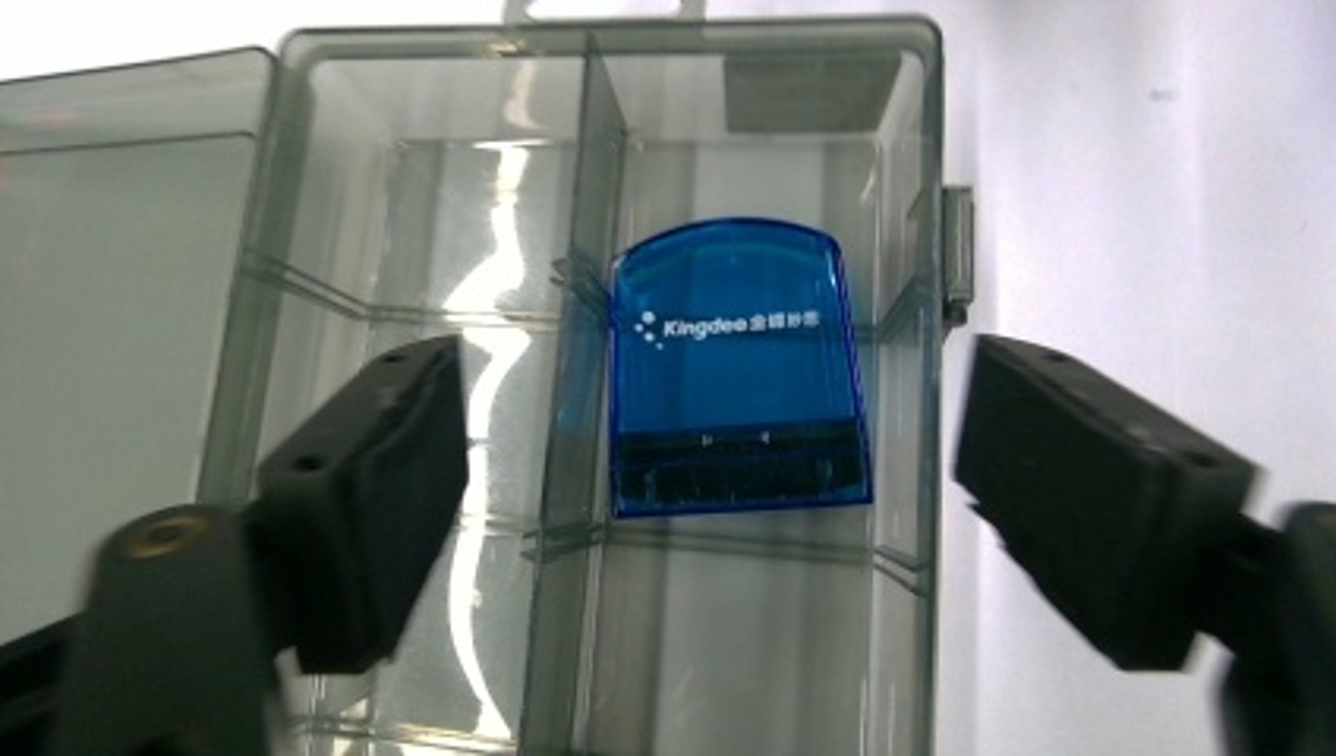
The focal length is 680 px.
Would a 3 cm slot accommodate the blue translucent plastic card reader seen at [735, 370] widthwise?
No.
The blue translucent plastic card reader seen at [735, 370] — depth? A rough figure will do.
It's about 13 cm away.
